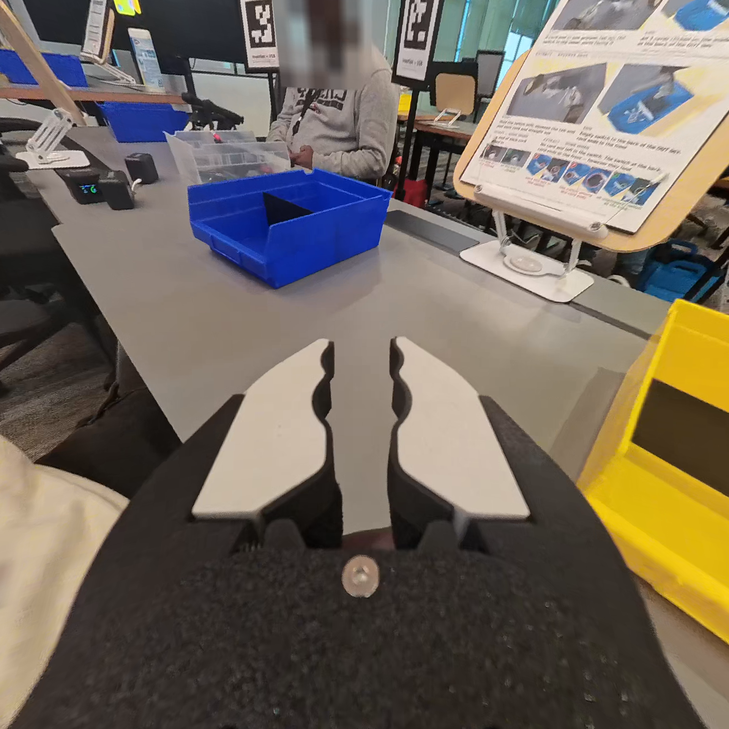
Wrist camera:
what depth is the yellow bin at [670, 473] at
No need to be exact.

about 29 cm

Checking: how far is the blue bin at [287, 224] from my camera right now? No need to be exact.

about 43 cm

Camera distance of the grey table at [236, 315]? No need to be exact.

about 43 cm

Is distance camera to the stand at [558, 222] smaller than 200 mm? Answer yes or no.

no

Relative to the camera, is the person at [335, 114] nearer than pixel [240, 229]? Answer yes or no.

no

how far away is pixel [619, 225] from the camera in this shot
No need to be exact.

about 42 cm

